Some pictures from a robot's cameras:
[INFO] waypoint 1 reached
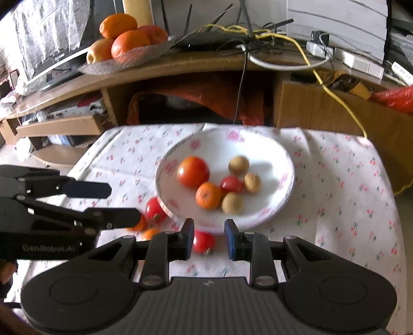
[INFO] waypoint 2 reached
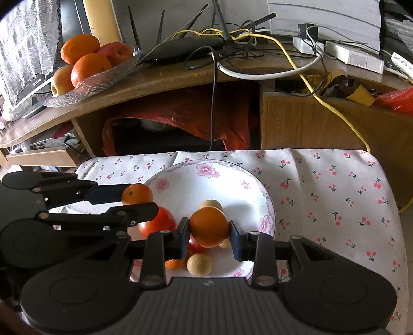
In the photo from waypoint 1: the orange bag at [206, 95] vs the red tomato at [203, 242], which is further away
The orange bag
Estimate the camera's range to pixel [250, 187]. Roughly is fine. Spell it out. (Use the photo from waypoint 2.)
Twenty-three centimetres
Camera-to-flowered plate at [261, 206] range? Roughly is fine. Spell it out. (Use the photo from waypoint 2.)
Twenty-one centimetres
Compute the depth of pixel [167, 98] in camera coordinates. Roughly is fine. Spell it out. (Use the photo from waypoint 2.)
Forty centimetres
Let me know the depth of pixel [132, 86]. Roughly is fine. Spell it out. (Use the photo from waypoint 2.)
Twenty-eight centimetres
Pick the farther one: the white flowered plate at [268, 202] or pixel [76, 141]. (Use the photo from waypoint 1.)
Pixel [76, 141]
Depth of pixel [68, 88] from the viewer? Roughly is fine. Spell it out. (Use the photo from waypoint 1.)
Thirty-nine centimetres
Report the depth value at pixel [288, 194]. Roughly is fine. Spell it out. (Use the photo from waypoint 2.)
Twenty-four centimetres
